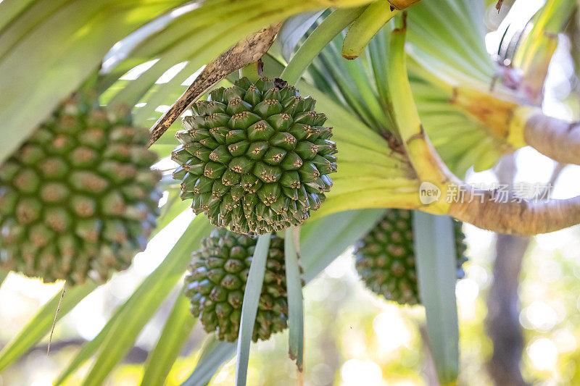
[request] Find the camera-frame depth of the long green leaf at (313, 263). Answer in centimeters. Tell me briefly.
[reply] Close to 92.9 centimetres.
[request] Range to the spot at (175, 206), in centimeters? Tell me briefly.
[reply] Depth: 94.8 centimetres.
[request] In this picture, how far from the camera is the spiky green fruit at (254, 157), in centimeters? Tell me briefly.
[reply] Its depth is about 70.7 centimetres.
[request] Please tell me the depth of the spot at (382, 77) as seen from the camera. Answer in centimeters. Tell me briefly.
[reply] I'd say 82.7 centimetres.
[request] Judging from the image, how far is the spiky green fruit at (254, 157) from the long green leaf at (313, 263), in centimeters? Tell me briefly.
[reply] approx 26.4 centimetres
